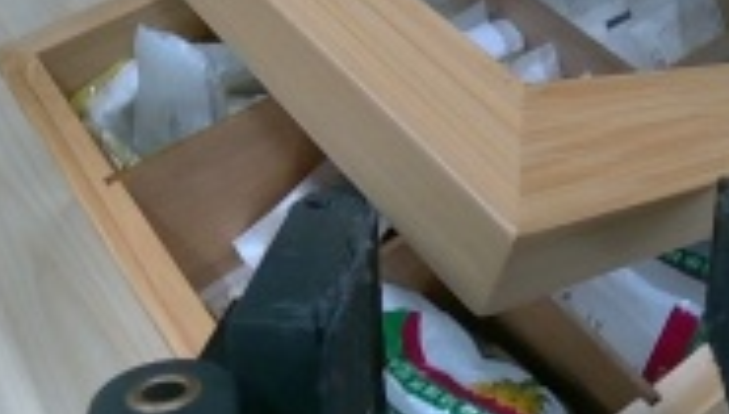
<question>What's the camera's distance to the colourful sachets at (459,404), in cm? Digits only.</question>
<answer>19.0</answer>
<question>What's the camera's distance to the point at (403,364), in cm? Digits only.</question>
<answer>20.3</answer>
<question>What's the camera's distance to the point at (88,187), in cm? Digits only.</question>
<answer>24.7</answer>
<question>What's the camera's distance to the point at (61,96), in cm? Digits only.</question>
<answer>27.3</answer>
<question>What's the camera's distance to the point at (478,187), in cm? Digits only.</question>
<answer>8.4</answer>
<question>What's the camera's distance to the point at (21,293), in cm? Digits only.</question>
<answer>32.2</answer>
